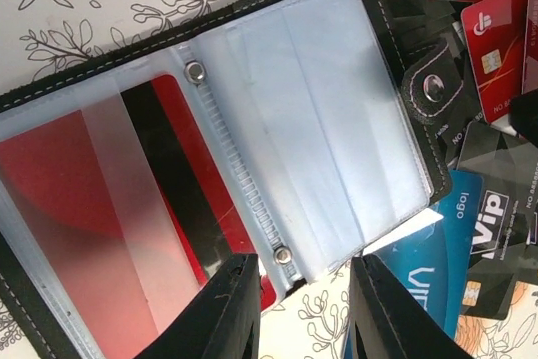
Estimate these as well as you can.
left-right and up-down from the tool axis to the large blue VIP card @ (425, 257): 2.0 inches to the right; 2.3 inches down
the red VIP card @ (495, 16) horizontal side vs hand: right
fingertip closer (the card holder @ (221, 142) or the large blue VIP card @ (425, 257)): the card holder
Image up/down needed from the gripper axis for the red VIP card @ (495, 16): up
